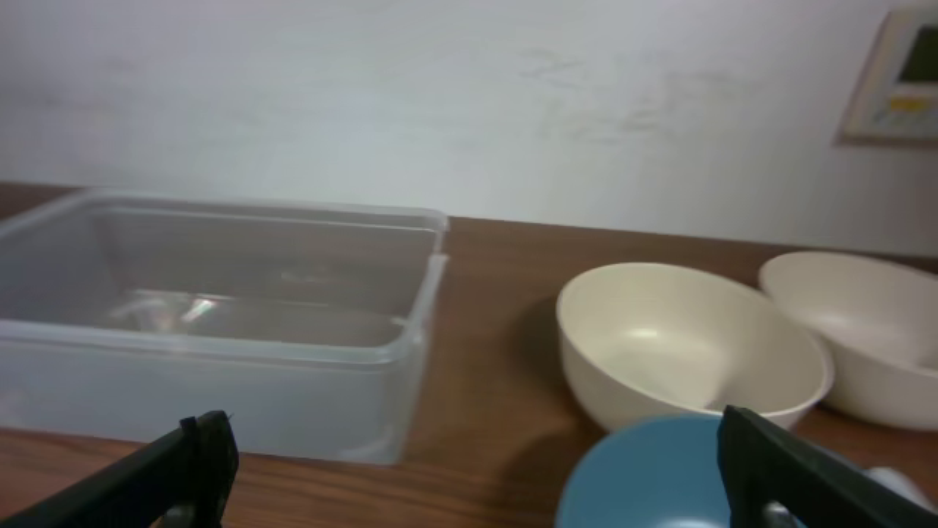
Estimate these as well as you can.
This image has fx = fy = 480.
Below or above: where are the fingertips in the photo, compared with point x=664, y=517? Above
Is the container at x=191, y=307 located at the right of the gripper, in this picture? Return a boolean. False
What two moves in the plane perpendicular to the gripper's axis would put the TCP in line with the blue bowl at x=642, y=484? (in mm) 94 mm right, 142 mm down
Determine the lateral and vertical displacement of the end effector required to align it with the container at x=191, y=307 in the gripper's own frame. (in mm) 254 mm left, 147 mm down
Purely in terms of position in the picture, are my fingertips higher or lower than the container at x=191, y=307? Lower
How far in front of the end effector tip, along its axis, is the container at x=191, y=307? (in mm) About 304 mm
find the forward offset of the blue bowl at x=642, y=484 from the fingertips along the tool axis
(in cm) About 10.9 cm
